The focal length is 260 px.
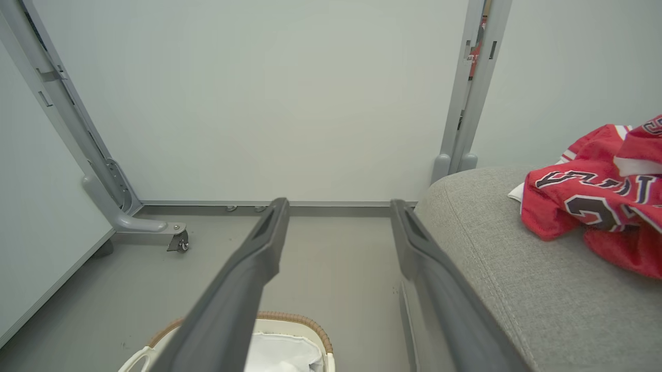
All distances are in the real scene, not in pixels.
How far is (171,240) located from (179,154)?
0.810 ft

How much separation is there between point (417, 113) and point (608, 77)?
0.422 meters

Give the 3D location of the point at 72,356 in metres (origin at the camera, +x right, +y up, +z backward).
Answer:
(-0.558, -0.372, -0.512)

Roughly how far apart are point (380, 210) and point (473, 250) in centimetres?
55.4

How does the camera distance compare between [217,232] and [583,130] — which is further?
[217,232]

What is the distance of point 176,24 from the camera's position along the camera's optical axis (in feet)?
1.777

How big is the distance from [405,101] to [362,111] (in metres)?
0.103

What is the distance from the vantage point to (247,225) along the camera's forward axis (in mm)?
825

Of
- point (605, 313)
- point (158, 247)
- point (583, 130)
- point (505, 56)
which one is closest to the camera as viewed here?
point (605, 313)

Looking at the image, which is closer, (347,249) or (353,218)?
(347,249)

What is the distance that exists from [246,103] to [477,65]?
54.3 cm

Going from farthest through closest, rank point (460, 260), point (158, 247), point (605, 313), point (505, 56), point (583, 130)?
point (158, 247), point (583, 130), point (505, 56), point (460, 260), point (605, 313)

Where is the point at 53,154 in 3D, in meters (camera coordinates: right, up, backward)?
(-0.646, 0.072, -0.562)

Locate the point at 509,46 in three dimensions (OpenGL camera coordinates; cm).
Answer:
(38.0, 29.4, -52.2)

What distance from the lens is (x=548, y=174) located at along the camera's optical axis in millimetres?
265

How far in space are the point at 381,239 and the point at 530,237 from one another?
0.484 m

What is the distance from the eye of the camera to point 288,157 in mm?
708

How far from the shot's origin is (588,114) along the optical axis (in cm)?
57.8

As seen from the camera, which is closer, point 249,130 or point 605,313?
point 605,313

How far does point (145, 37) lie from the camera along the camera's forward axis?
22.03 inches

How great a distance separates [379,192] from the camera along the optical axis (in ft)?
2.463

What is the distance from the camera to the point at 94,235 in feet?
2.174

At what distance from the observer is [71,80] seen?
622 millimetres
